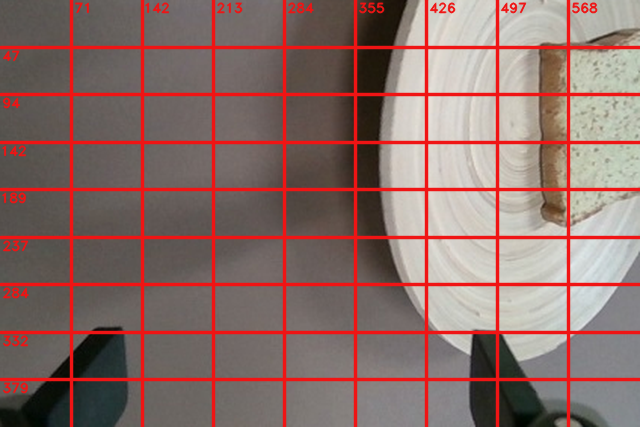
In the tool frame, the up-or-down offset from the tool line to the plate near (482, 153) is 0.041 meters up.
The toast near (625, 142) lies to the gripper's right.
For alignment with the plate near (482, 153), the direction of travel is right.
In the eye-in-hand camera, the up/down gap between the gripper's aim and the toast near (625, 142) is 0.043 meters up.
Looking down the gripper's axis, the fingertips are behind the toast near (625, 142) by 0.232 meters.
